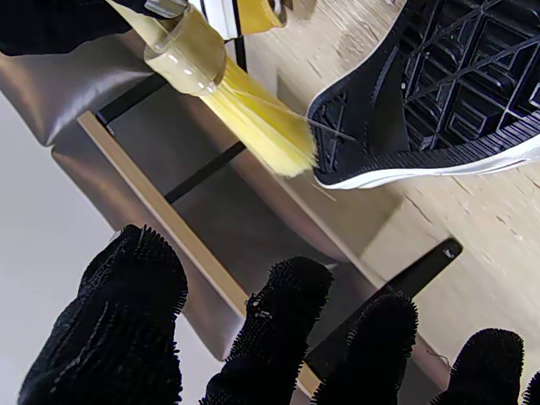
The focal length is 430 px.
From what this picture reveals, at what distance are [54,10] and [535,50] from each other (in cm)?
16.9

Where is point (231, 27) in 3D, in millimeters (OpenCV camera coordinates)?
(-24, -111, 286)

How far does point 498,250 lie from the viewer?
0.280 metres

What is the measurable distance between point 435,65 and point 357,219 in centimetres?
29.7

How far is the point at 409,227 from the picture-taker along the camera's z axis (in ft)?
1.181

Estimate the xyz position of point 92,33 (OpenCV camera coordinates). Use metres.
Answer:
(-0.075, -0.071, 0.190)

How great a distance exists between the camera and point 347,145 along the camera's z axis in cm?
22.8

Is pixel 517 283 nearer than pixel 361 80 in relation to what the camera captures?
No

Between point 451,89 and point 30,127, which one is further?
point 30,127

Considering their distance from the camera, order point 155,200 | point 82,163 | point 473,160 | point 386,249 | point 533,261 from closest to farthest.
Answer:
point 473,160 → point 533,261 → point 155,200 → point 386,249 → point 82,163

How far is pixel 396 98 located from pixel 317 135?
87 mm

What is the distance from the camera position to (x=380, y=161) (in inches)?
7.65

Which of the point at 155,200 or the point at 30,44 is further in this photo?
the point at 155,200

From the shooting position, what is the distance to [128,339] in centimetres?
7.0

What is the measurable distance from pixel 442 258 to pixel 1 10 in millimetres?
283

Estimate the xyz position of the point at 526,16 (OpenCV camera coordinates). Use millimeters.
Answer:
(72, -52, 120)

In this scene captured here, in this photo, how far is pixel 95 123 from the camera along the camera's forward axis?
1.187ft

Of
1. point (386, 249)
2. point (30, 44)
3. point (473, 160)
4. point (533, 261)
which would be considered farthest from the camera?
point (386, 249)

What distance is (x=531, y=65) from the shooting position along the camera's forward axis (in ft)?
0.394

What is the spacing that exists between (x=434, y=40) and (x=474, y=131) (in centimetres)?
3.7

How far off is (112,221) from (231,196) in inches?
6.11

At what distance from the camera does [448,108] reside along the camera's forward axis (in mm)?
149

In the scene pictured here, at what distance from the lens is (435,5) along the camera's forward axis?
15.3 centimetres
